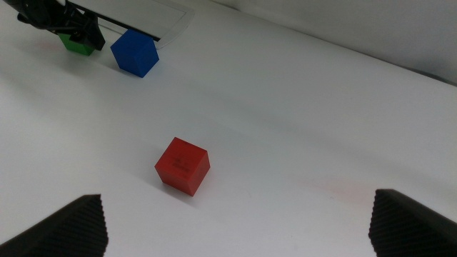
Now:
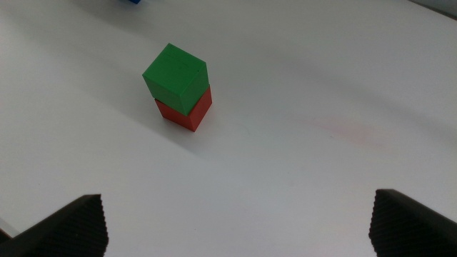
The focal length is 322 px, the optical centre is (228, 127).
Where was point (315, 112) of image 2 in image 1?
[314, 173]
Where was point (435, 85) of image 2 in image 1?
[427, 143]
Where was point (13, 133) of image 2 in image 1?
[21, 204]
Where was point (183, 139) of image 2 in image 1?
[185, 204]
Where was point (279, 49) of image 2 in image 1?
[276, 113]
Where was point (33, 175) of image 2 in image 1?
hidden
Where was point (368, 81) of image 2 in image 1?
[362, 141]
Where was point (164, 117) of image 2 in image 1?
[167, 183]
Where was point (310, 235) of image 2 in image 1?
out of view
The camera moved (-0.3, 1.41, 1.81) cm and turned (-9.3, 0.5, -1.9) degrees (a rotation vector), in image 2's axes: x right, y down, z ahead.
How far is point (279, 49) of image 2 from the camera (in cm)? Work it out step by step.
In image 1: (276, 113)
Lens distortion: small
Corrected for the turn = (276, 113) rotated by (9.3, -0.5, 1.9) degrees = (275, 61)
Disparity in y = 61 − 49 = 12 px
Pixels from centre = 61 − 127 = -66 px
Depth = (focal length × move down − pixels from centre × move ahead) / disparity = (322 × 1.41 − (-66) × 1.81) / 12 = (454.02 − (-119.46)) / 12 = 573.48 / 12 = 47.8 cm
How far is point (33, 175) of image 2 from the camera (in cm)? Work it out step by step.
In image 1: hidden, so can't triangulate
Depth by eye ≈ 41.1 cm
